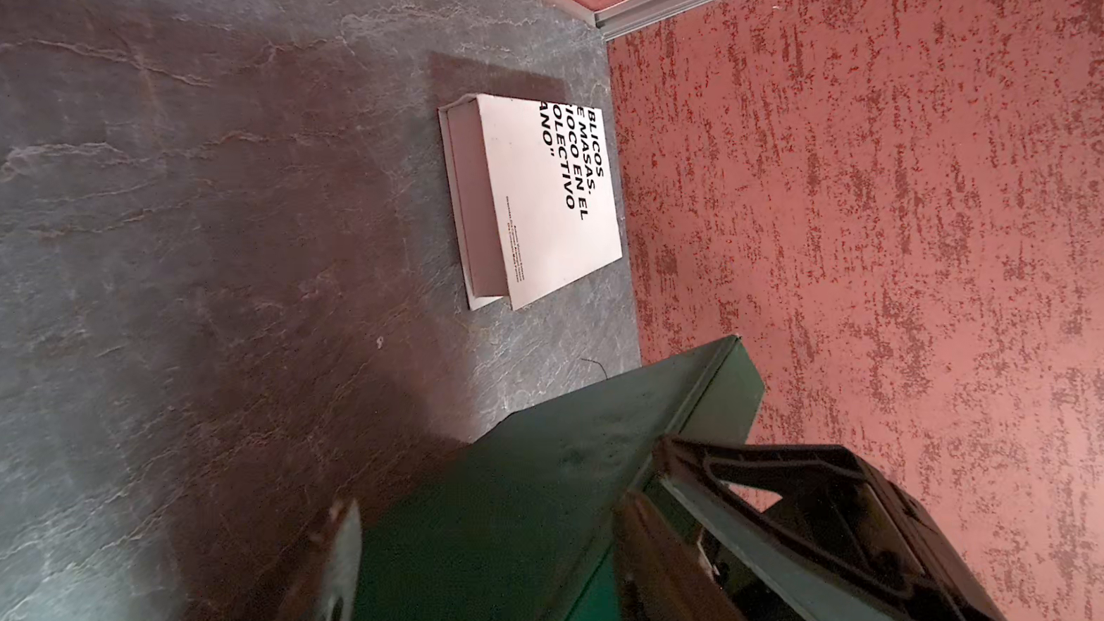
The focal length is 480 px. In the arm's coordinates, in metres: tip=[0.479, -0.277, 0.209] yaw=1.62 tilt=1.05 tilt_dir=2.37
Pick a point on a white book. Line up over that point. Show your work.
White book: at (524, 151)
Spot straight below the gripper: (147, 416)
Offset right in the image ≈ 0.238 m
Offset up in the image ≈ 0.173 m
Image right, in the arm's axes = (cos(yaw), sin(yaw)) = (cos(1.62), sin(1.62)) = (-0.049, 0.999)
Image up, in the arm's axes = (-sin(yaw), cos(yaw)) = (-0.999, -0.049)
Move = offset right × image right + offset up × image up = 0.238 × (-0.049, 0.999) + 0.173 × (-0.999, -0.049) = (-0.184, 0.229) m
Target = tip + move = (0.479, -0.277) + (-0.184, 0.229) = (0.295, -0.048) m
Length of the move = √((-0.184)² + 0.229²) = 0.294 m
Lined up before moving (within 0.02 m)? 0.294 ≥ 0.02, so no
